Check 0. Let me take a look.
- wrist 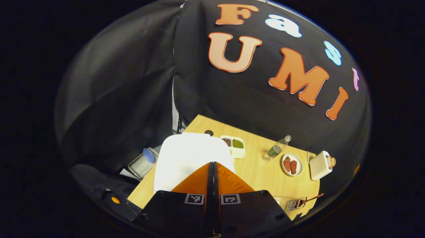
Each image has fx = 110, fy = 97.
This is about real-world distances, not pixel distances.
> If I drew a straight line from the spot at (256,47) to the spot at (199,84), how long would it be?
Around 21.1in.
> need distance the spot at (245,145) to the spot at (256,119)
They're about 9.3in apart.
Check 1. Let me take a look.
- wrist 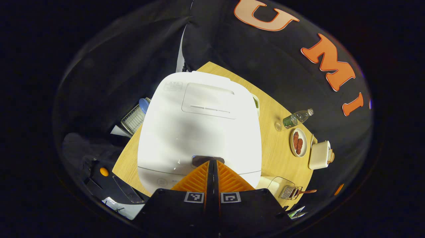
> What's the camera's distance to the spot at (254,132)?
It's roughly 8.5in from the lens.
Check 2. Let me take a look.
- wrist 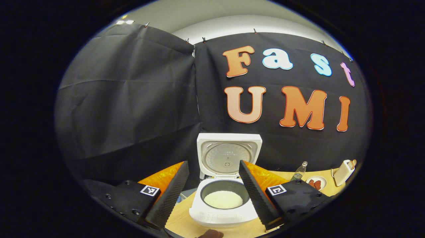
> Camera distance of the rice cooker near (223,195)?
Roughly 15.8in from the viewpoint.
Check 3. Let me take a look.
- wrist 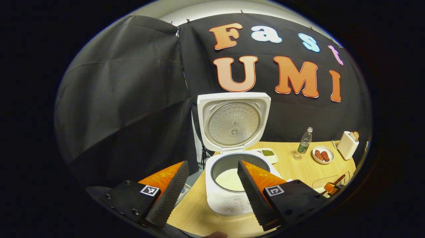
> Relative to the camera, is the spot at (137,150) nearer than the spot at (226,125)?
No.
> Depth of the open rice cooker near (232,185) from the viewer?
About 13.2in from the camera.
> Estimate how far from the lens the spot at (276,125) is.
Somewhere near 27.7in.
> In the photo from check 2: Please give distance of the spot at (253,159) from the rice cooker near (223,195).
About 10.8in.
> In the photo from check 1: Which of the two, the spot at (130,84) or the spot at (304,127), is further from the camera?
The spot at (304,127) is further.
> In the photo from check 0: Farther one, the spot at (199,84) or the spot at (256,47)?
The spot at (199,84) is further.
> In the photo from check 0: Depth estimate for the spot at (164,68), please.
That's 25.8in.
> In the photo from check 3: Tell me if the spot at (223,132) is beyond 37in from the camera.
No.
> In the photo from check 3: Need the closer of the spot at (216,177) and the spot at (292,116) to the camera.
The spot at (216,177).
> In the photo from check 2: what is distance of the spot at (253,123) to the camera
The spot at (253,123) sits about 30.4in away.
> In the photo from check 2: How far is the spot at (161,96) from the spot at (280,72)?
Looks like 34.8in.
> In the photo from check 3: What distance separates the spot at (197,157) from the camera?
Its depth is about 50.0in.
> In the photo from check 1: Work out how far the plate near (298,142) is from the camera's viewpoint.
Depth: 18.8in.
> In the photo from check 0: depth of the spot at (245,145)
Roughly 24.5in.
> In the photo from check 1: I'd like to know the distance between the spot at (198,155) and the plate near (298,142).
roughly 25.1in
